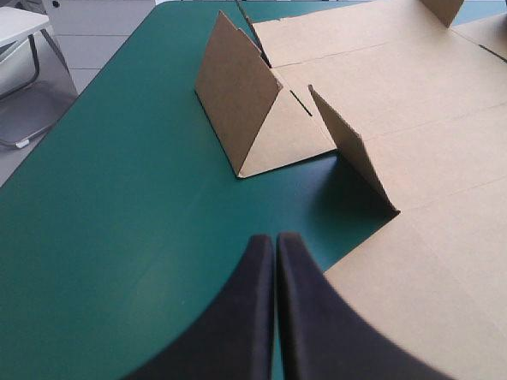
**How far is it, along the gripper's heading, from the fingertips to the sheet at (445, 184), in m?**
about 0.246 meters

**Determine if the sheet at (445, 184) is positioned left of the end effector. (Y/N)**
N

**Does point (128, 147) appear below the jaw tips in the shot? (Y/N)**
N

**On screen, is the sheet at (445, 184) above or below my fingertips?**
above

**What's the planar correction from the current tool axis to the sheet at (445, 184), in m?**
right: 0.158 meters and down: 0.090 meters

